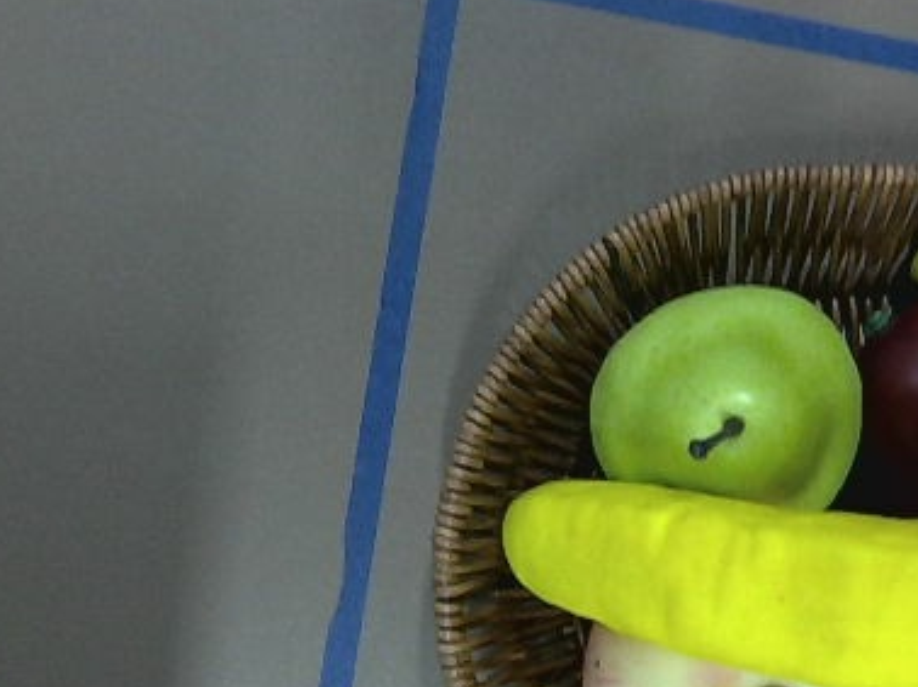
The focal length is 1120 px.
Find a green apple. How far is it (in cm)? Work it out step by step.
Position in the image: (732, 389)
Opposite edges: (600, 369), (861, 409)
Size in pixels = √((861 − 600)² + (409 − 369)²) = 264 px
Physical size ≈ 7.2 cm
Depth = focal length × physical size / size in pixels = 1120 × 7.2 / 264 = 30.5 cm
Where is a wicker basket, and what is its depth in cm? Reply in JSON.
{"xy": [834, 236], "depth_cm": 34.0}
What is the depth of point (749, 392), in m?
0.30
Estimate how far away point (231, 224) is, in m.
0.35
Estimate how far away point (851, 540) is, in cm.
23.5
